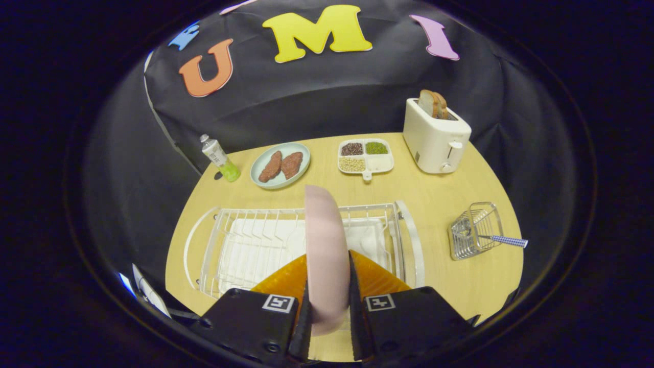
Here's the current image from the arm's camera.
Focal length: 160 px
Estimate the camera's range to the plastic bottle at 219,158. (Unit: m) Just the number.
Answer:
0.451
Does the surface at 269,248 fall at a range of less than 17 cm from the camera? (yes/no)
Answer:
No.
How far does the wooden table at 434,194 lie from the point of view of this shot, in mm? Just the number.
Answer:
374
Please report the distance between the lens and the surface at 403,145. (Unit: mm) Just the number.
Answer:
534
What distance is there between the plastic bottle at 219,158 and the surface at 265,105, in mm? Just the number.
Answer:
307
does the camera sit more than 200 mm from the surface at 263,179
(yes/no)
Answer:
Yes.
